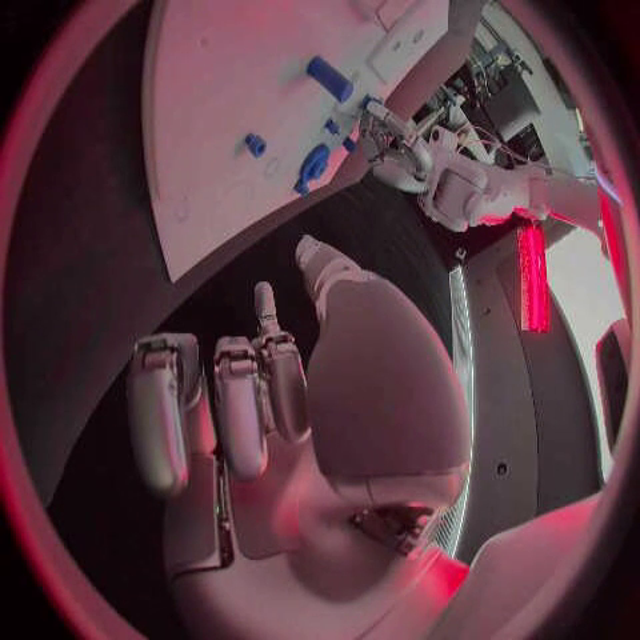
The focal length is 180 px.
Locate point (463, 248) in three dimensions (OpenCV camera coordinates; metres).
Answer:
(2.378, -0.911, 2.214)

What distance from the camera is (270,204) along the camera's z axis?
0.255m

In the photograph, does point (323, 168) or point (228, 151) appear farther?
point (323, 168)

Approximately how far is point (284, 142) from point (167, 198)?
0.134 metres

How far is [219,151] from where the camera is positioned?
0.103 meters

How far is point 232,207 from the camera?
0.181m

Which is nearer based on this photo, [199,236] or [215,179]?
[215,179]

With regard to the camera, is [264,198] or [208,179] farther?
[264,198]

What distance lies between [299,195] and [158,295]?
279mm

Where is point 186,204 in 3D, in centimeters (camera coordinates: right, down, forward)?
(-11.1, -7.9, 11.8)

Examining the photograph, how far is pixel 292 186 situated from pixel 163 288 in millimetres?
231

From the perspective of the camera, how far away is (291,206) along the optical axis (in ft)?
1.129

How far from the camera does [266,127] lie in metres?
0.122

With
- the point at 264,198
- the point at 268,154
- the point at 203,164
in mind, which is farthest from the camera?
the point at 264,198

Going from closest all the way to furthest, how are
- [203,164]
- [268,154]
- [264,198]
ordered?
[203,164] < [268,154] < [264,198]

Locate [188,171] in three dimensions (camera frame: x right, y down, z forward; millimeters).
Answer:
(-91, -85, 93)

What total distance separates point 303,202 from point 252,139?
293 mm

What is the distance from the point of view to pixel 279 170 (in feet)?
0.662

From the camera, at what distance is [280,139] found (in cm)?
15.4

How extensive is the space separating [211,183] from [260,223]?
17.0 cm

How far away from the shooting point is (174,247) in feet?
0.456

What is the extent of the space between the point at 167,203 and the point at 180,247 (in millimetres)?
57

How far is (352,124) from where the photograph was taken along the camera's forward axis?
0.239m
